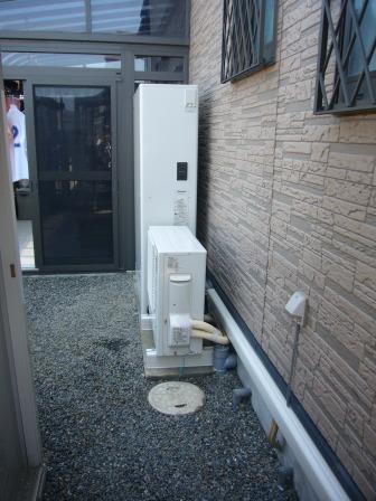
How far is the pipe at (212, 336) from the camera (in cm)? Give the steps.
Opposite edges: (191, 333), (229, 341)
Real span ≈ 25.1 cm
Apparent span = √((229 - 191)² + (341 - 333)²) = 39 px
Focal length ≈ 410 px
Depth = focal length · real span / apparent span = 410 · 25.1 / 39 = 263.9 cm
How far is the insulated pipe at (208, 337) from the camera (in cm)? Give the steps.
Opposite edges: (191, 333), (229, 341)
Real span ≈ 25.1 cm
Apparent span = √((229 - 191)² + (341 - 333)²) = 39 px
Depth = focal length · real span / apparent span = 410 · 25.1 / 39 = 263.9 cm
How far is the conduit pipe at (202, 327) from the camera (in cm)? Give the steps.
Opposite edges: (191, 324), (217, 329)
Real span ≈ 16.9 cm
Apparent span = √((217 - 191)² + (329 - 324)²) = 26 px
Depth = focal length · real span / apparent span = 410 · 16.9 / 26 = 266.5 cm
